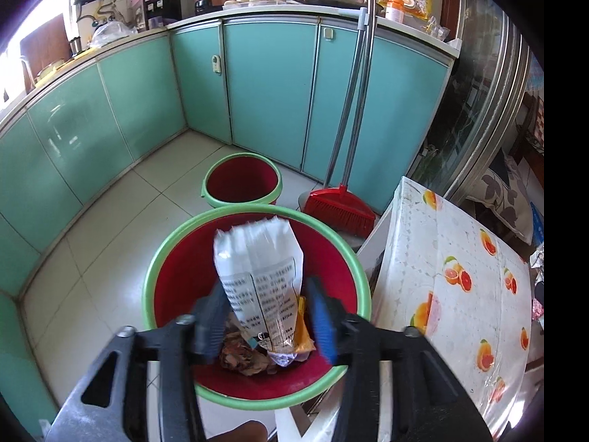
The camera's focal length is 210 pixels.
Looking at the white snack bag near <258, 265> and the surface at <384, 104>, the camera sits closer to the white snack bag near <258, 265>.
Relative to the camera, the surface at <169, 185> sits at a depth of 96.5 cm.
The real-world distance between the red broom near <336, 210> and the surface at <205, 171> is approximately 67.9 cm.
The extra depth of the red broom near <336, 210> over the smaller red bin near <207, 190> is 9.3 cm.
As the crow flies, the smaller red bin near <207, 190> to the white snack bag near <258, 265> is 56.5 cm.
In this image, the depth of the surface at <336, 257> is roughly 23.7 cm.
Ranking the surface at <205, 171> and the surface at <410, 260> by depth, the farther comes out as the surface at <205, 171>.
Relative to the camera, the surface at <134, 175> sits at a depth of 100.8 cm.
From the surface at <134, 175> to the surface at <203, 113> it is 53.7 cm.
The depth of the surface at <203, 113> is 103.8 cm.
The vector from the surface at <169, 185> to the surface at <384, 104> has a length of 99.7 cm.
